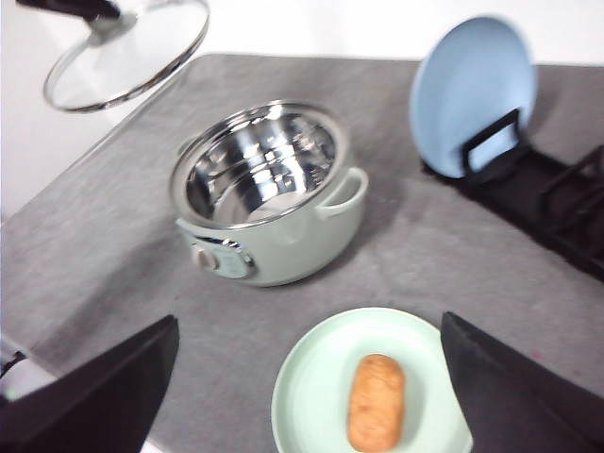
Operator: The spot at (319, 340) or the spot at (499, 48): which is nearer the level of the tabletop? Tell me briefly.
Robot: It's the spot at (319, 340).
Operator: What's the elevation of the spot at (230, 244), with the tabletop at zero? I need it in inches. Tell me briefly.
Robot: Its height is 4.4 inches.
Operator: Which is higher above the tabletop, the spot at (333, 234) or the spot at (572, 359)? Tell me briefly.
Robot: It's the spot at (333, 234).
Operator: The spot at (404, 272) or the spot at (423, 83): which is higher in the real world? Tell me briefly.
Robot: It's the spot at (423, 83).
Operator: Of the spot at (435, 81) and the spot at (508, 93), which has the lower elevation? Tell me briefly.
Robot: The spot at (508, 93) is lower.
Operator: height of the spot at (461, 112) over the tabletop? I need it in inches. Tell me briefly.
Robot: It's 3.3 inches up.
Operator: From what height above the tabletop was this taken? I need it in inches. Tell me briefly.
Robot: It's 17.9 inches up.
